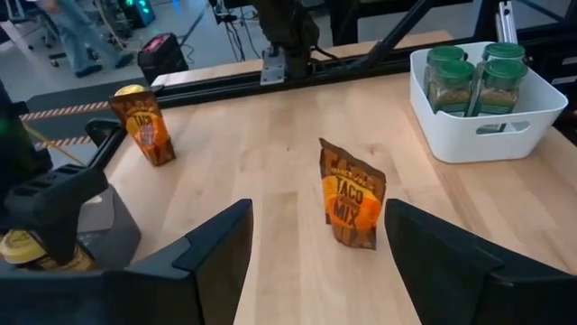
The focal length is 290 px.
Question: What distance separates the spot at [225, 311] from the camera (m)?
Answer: 0.076

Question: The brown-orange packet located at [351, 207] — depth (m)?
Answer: 0.298

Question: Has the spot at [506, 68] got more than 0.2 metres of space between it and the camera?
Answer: yep

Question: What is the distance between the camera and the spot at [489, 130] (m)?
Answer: 0.359

